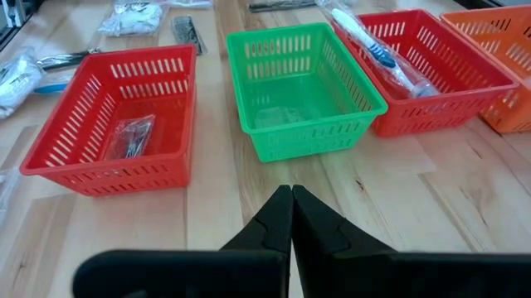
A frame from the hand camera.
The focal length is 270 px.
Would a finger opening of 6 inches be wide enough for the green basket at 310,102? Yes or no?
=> yes
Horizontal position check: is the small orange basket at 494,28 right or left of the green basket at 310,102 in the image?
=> right
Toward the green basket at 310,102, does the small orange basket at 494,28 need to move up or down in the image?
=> down
